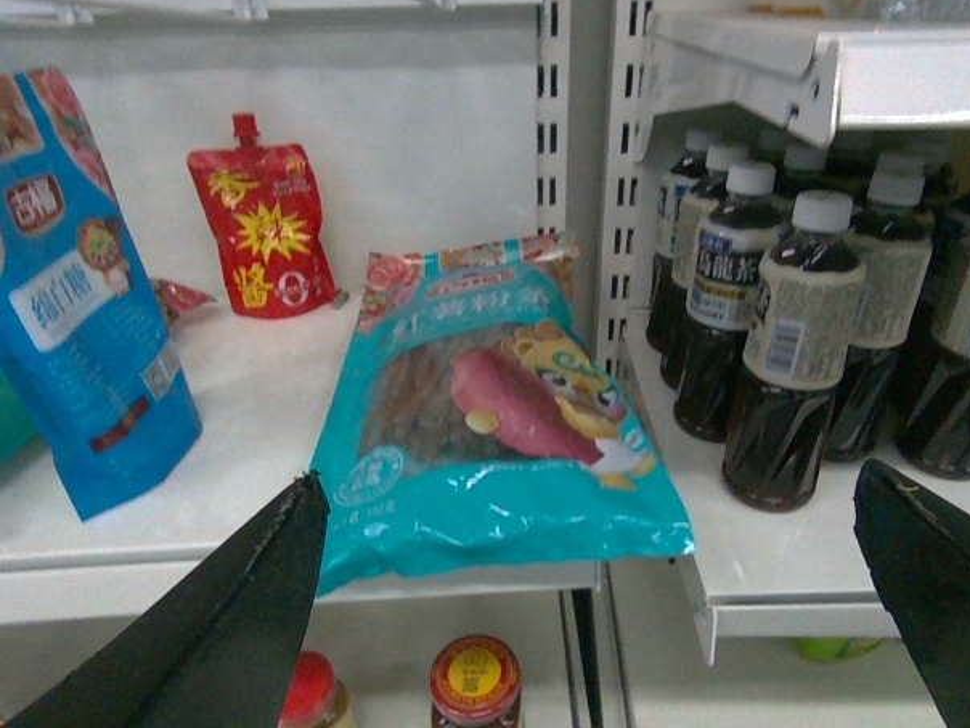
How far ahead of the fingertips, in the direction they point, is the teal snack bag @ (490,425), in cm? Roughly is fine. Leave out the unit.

22

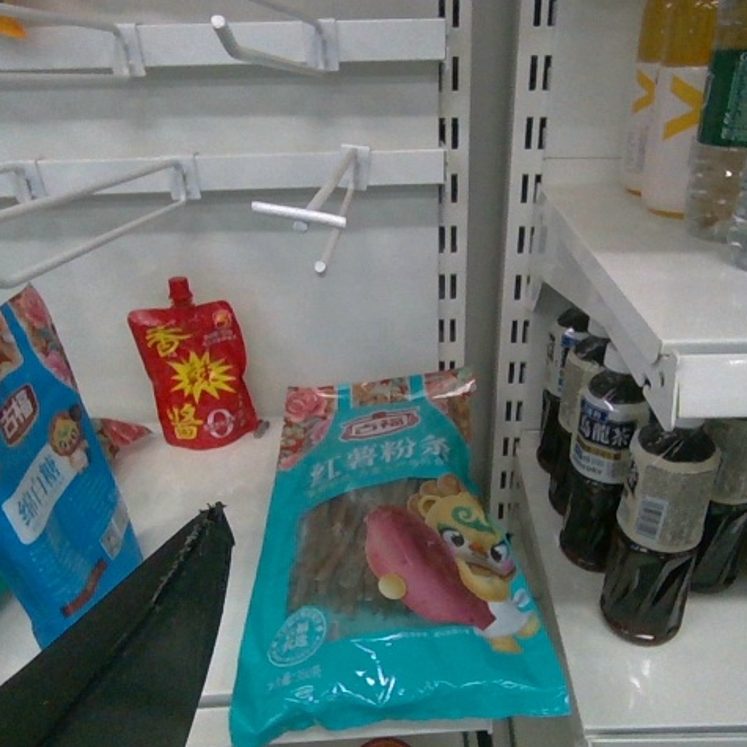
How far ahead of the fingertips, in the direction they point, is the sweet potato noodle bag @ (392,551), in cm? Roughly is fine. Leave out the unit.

25

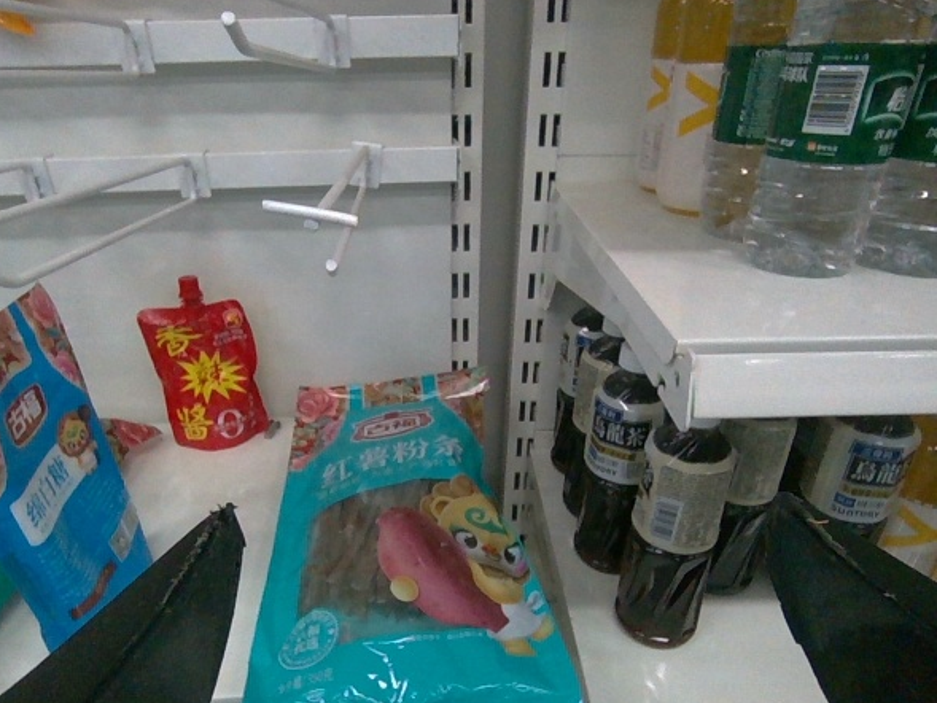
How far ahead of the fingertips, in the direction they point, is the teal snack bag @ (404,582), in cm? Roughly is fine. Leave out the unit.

23

